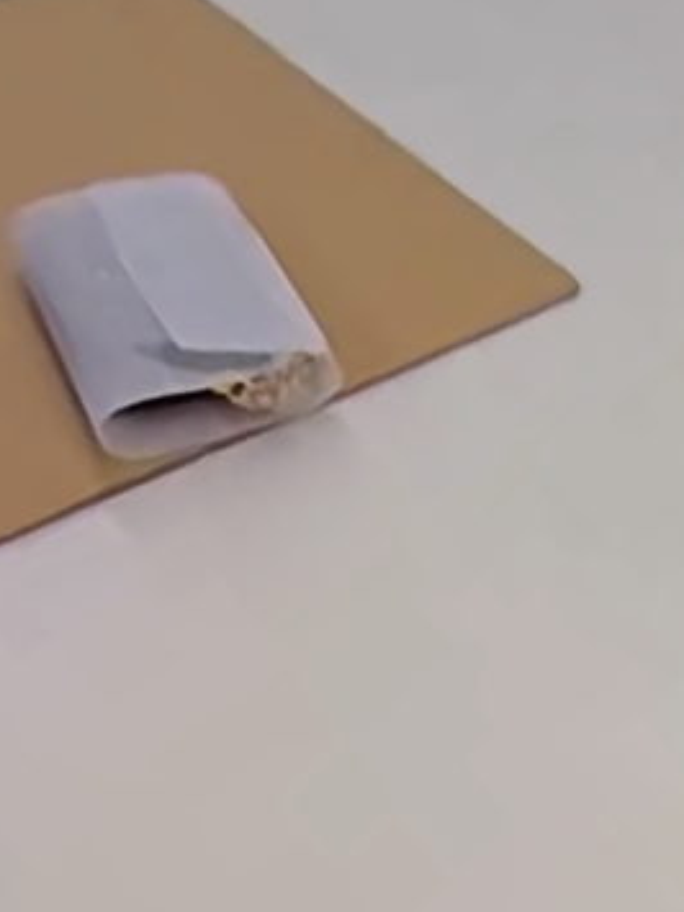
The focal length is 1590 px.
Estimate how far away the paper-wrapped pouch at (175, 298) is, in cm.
62.1
